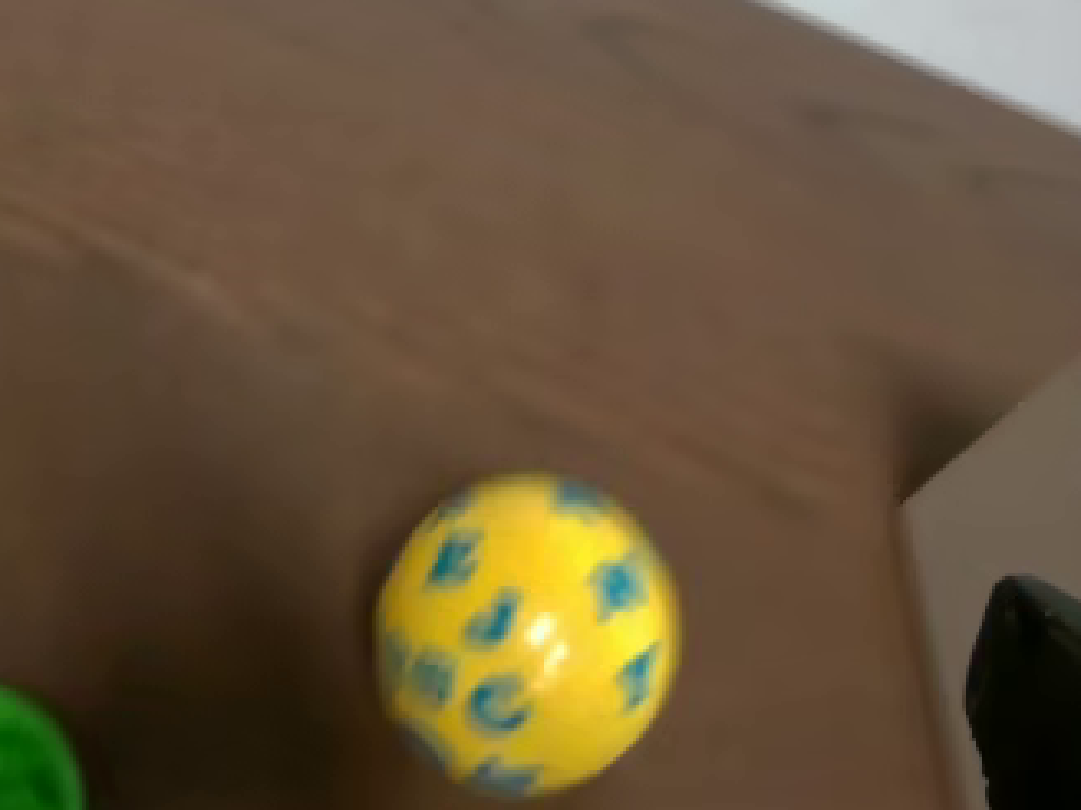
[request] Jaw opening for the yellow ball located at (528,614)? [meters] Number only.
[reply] 0.063
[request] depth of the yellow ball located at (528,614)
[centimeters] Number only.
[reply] 21.0
